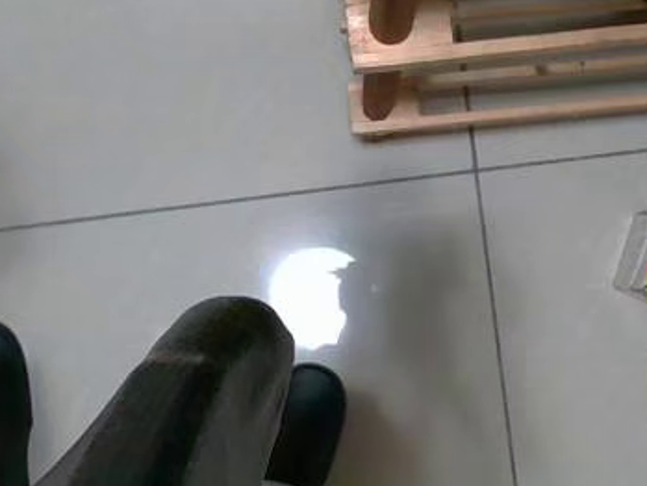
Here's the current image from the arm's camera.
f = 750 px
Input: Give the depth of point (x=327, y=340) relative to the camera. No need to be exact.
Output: 65 cm
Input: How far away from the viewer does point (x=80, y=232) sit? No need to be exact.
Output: 67 cm
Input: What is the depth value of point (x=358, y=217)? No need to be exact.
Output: 66 cm
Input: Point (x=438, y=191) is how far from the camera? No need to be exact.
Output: 65 cm
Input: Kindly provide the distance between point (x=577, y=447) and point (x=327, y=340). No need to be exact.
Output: 25 cm
